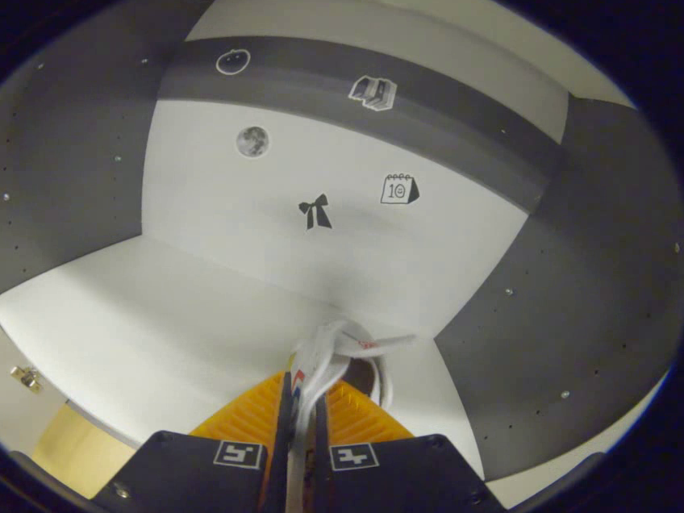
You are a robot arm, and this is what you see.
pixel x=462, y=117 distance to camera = 0.221 metres
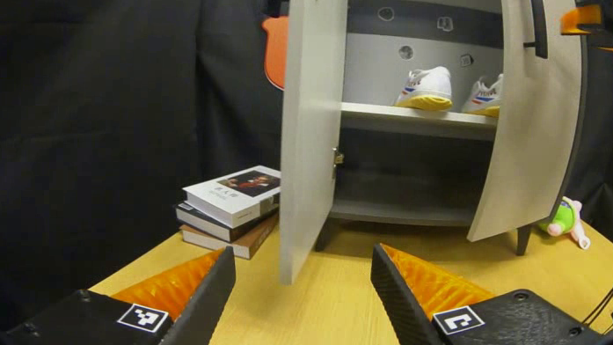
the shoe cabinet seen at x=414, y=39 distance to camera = 0.644 metres
